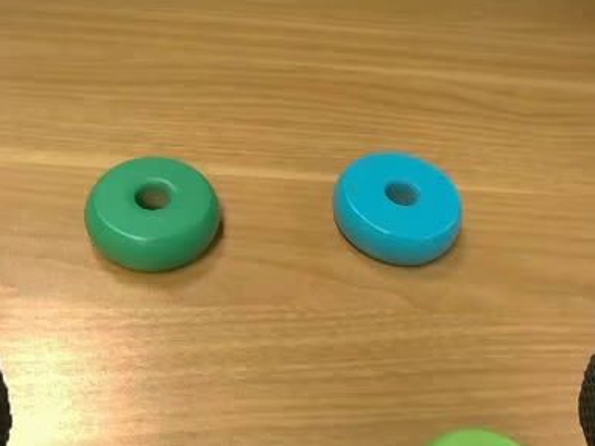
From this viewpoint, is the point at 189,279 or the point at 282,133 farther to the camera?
the point at 282,133

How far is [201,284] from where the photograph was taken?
0.851 feet

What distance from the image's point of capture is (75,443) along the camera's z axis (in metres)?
0.207

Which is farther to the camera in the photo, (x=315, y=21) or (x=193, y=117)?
(x=315, y=21)

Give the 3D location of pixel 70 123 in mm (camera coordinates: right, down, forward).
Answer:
(-119, -52, 316)

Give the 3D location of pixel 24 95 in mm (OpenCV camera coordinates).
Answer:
(-149, -69, 326)

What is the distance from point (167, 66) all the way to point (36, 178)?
0.117 m

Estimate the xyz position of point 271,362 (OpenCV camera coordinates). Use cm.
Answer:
(-1.0, 5.3, 23.9)

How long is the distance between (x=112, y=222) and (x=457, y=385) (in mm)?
152

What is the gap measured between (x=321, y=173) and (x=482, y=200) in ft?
0.283

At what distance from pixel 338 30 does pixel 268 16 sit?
0.166 ft

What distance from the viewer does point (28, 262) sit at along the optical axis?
25.3 centimetres

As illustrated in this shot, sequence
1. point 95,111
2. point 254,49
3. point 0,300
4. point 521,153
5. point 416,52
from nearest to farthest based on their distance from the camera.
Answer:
point 0,300
point 95,111
point 521,153
point 254,49
point 416,52

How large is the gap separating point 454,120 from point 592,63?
0.159 m

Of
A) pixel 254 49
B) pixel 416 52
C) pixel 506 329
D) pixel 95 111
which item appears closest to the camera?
pixel 506 329

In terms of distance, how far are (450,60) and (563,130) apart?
0.090 m

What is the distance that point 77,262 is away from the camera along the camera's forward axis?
10.10 inches

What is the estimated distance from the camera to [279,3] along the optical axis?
0.439 m

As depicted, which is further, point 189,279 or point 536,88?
point 536,88

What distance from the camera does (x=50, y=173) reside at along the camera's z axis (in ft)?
0.947

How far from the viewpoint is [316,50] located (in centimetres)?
40.1

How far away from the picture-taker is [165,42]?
0.382m

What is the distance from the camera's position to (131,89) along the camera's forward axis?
0.343m
